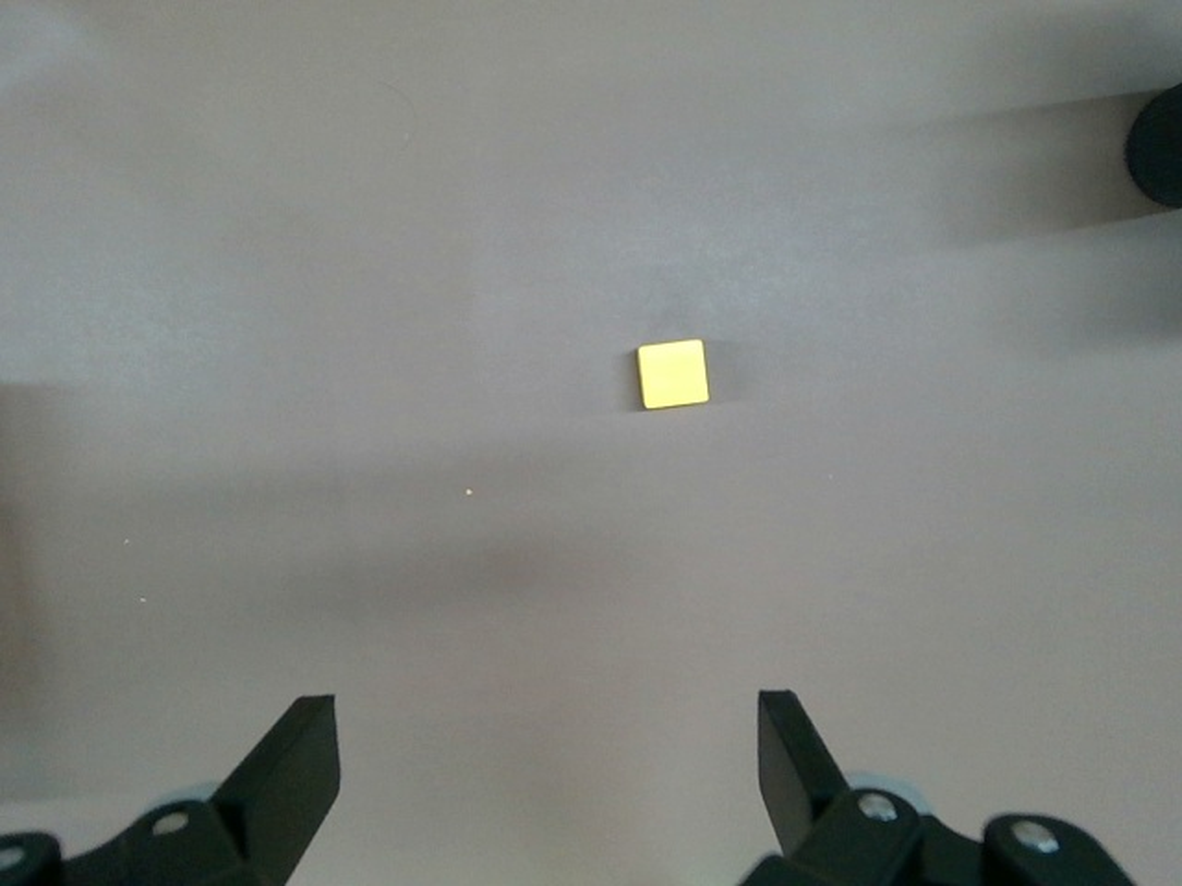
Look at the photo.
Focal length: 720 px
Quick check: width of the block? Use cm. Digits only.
5.4

